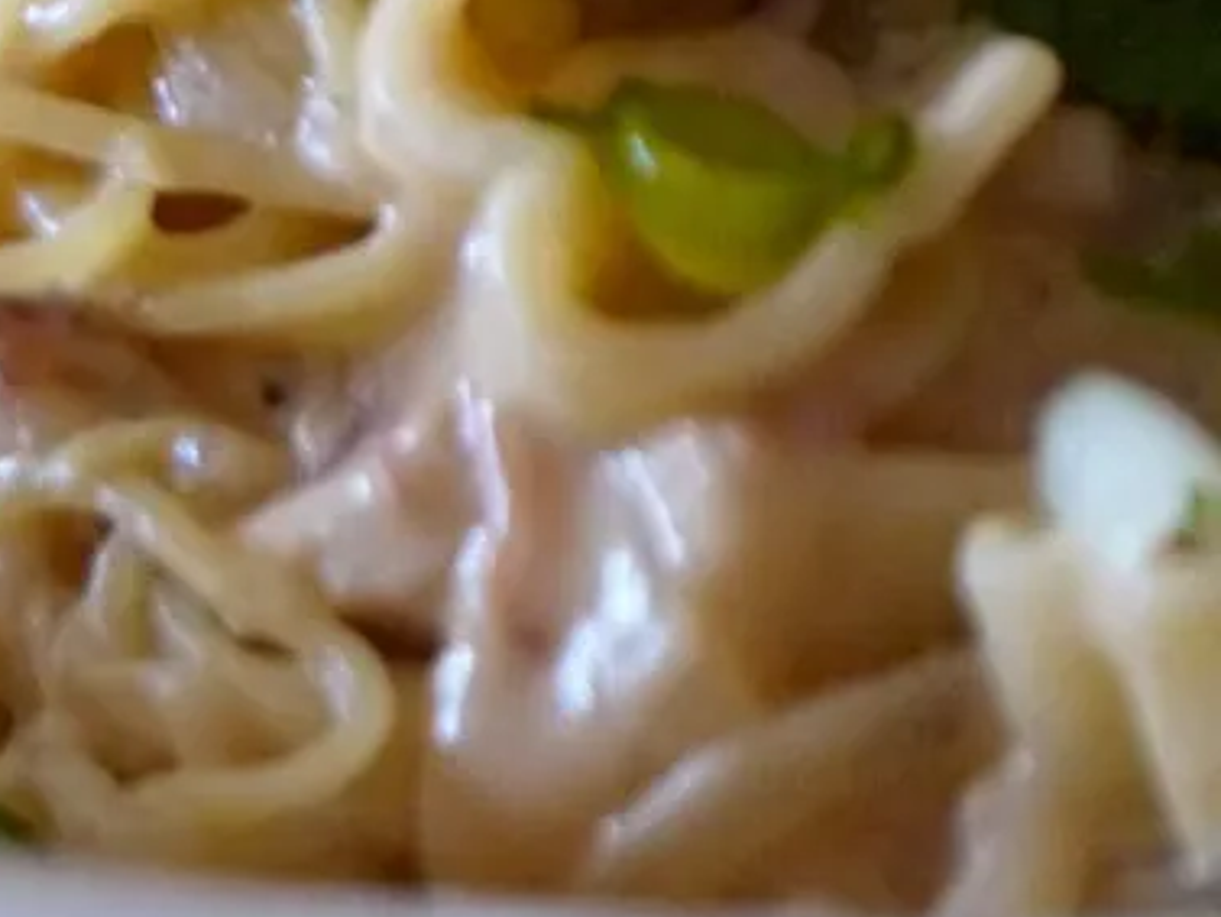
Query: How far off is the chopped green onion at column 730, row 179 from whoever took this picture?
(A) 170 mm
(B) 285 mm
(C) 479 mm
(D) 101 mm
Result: B
